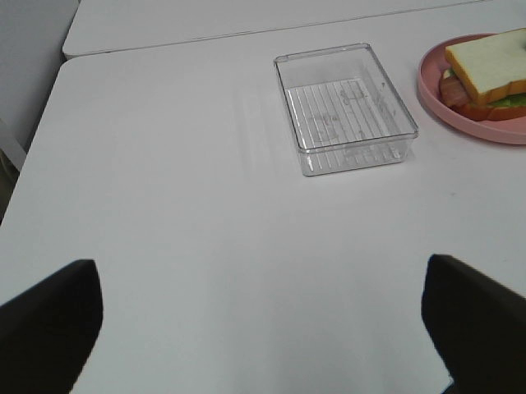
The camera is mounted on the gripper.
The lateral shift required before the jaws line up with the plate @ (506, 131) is 28.2 cm right.
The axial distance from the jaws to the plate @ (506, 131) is 34.7 cm.
